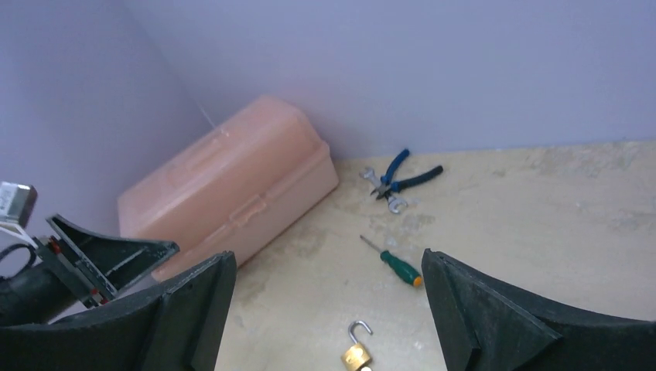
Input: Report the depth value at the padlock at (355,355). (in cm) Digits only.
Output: 48.0
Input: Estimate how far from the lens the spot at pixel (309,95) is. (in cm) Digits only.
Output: 75.1
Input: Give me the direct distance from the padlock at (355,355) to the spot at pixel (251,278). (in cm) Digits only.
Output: 28.7
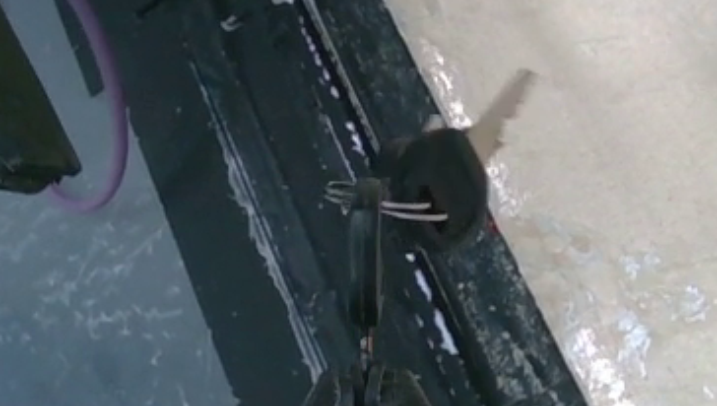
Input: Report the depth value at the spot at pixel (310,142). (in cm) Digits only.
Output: 38.4
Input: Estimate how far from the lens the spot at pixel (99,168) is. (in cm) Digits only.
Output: 44.7
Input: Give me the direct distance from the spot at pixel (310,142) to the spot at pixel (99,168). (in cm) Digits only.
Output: 12.9
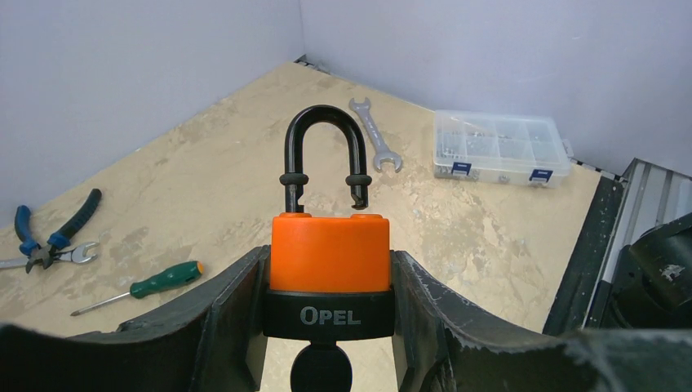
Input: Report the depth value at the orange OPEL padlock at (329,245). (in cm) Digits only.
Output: 11.9
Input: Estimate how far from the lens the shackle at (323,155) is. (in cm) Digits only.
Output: 61.6
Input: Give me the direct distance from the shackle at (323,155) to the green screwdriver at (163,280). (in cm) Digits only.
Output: 31.5
